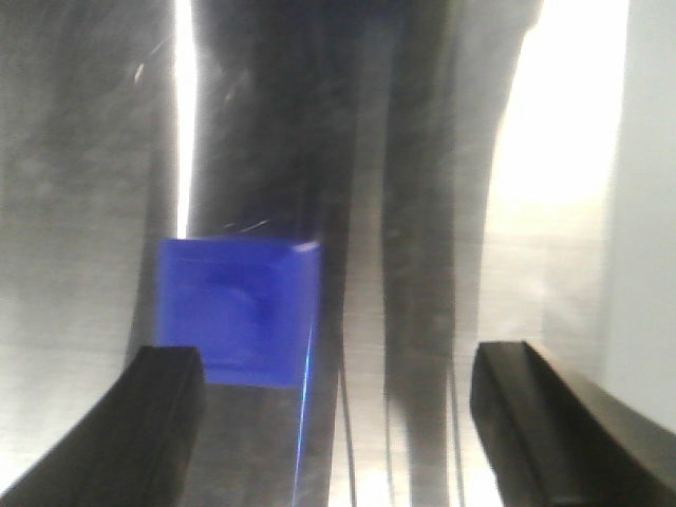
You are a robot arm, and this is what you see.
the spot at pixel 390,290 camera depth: 23.2 centimeters
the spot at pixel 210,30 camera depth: 23.6 centimeters
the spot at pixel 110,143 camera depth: 23.4 centimeters
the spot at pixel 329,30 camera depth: 23.6 centimeters
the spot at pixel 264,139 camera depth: 23.4 centimeters
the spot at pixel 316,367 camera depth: 23.2 centimeters
